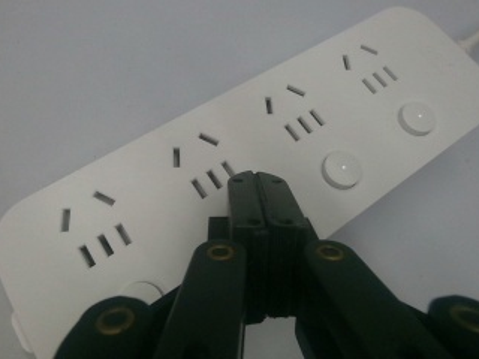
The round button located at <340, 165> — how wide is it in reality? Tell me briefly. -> I'd put it at 0.014 metres.
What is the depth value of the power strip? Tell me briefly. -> Roughly 0.127 metres.
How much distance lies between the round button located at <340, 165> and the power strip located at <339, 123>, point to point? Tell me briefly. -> Around 0.019 metres, point to point.
